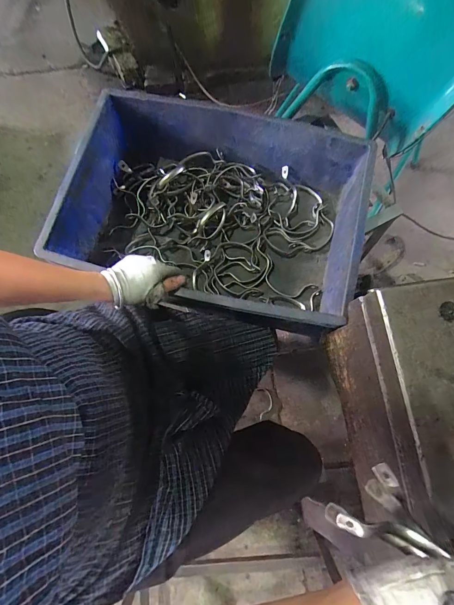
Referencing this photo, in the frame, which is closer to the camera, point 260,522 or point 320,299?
point 320,299

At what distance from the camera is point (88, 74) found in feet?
3.901

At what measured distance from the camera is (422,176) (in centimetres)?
123.3

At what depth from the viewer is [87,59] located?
119.1cm

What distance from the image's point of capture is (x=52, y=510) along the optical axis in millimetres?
213

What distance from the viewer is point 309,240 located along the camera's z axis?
2.210ft

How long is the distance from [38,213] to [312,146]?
3.492 ft

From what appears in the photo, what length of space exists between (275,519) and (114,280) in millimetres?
940

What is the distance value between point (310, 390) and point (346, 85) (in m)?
0.856

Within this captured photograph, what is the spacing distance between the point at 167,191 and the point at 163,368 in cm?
37.9

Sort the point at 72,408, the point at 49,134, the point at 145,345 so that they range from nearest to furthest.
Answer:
the point at 72,408 < the point at 145,345 < the point at 49,134

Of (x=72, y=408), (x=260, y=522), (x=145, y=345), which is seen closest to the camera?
(x=72, y=408)

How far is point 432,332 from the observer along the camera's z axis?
0.348 m

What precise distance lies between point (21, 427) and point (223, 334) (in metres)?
0.365

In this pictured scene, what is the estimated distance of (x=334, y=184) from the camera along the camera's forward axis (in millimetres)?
669

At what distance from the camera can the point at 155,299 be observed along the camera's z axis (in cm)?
47.5

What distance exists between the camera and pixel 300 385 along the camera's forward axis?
1083 mm

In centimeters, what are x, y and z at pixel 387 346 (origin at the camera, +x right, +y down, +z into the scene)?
(17.9, 4.9, 35.7)

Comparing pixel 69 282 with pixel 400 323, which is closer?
pixel 400 323

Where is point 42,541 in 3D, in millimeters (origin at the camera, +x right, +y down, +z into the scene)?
(-115, 150, 200)

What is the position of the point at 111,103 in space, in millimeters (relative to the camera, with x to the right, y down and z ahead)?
(-214, -369, 593)

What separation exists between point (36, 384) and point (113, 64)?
1.428 metres

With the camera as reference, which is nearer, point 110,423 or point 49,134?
point 110,423
